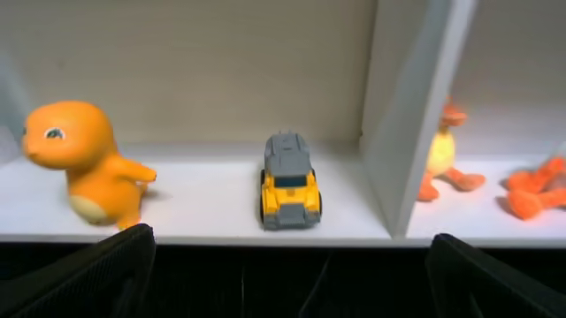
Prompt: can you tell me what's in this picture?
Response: a white shelf with an orange dinosaur-like figure, a yellow and grey toy truck, and some orange and yellow toys partly behind a divider, with dark gripper fingers at the bottom corners.

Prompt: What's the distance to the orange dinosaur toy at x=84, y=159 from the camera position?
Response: Around 0.242 m.

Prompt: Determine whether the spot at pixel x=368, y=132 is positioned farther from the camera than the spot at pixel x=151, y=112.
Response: No.

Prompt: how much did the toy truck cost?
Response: can't tell from the photo

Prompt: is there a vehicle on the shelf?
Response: yes, a toy truck

